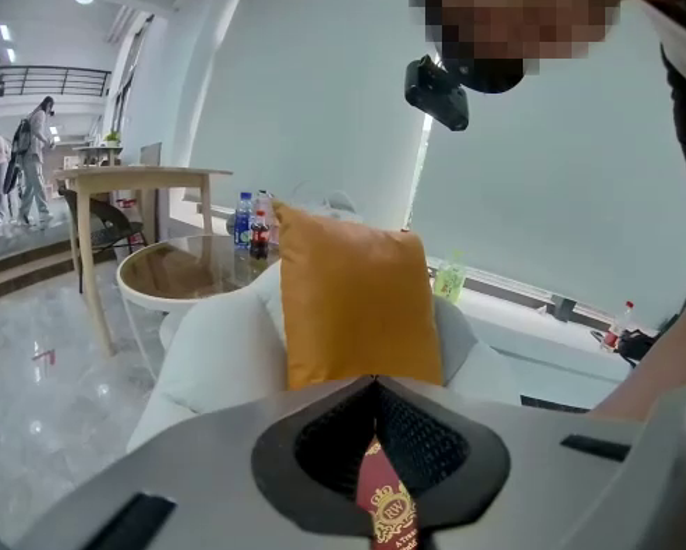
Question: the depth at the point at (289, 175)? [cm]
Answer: 108.6

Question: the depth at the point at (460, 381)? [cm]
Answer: 49.4

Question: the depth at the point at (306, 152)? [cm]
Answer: 100.4

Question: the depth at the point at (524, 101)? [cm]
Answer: 48.7

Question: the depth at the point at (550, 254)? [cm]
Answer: 62.2

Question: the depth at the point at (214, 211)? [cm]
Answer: 148.7

